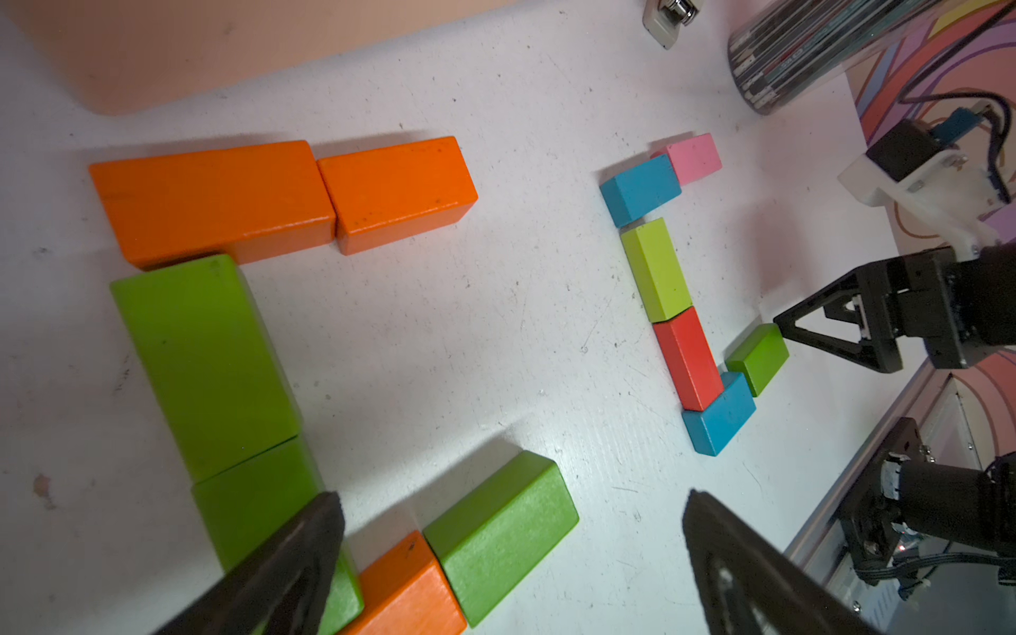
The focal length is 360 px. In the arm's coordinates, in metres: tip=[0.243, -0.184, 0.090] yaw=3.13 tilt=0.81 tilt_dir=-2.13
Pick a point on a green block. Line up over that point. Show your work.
Green block: at (502, 527)
Going straight down, the gripper lands at: (430, 462)
Gap right in the picture ≈ 0.023 m
Gap up in the picture ≈ -0.022 m
Picture right, in the arm's axes = (cos(yaw), sin(yaw)) = (cos(3.13), sin(3.13)) = (-1.000, 0.012)
Picture up, in the arm's axes = (-sin(yaw), cos(yaw)) = (-0.012, -1.000)
Move = gap right × picture right + gap up × picture up = 0.023 × (-1.000, 0.012) + (-0.022) × (-0.012, -1.000) = (-0.023, 0.022) m
Goal = tip + move = (0.243, -0.184) + (-0.023, 0.022) = (0.220, -0.162) m
Length of the move = √((-0.023)² + 0.022²) = 0.032 m
Lined up before the move (within 0.02 m)? 0.032 ≥ 0.02, so no
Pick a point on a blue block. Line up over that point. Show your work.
Blue block: at (647, 186)
Going straight down, the gripper lands at: (430, 462)
Gap right in the picture ≈ 0.131 m
Gap up in the picture ≈ 0.151 m
Picture right, in the arm's axes = (cos(yaw), sin(yaw)) = (cos(3.13), sin(3.13)) = (-1.000, 0.012)
Picture up, in the arm's axes = (-sin(yaw), cos(yaw)) = (-0.012, -1.000)
Move = gap right × picture right + gap up × picture up = 0.131 × (-1.000, 0.012) + 0.151 × (-0.012, -1.000) = (-0.133, -0.149) m
Goal = tip + move = (0.243, -0.184) + (-0.133, -0.149) = (0.110, -0.333) m
Length of the move = √((-0.133)² + (-0.149)²) = 0.200 m
Lined up before the move (within 0.02 m)? 0.200 ≥ 0.02, so no
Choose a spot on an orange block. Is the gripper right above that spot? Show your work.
Orange block: at (241, 201)
Going straight down, the gripper lands at: (430, 462)
Gap right in the picture ≈ -0.075 m
Gap up in the picture ≈ 0.086 m
Picture right, in the arm's axes = (cos(yaw), sin(yaw)) = (cos(3.13), sin(3.13)) = (-1.000, 0.012)
Picture up, in the arm's axes = (-sin(yaw), cos(yaw)) = (-0.012, -1.000)
Move = gap right × picture right + gap up × picture up = -0.075 × (-1.000, 0.012) + 0.086 × (-0.012, -1.000) = (0.074, -0.087) m
Goal = tip + move = (0.243, -0.184) + (0.074, -0.087) = (0.317, -0.271) m
Length of the move = √(0.074² + (-0.087)²) = 0.114 m
Lined up (within 0.02 m)? 0.114 ≥ 0.02, so no
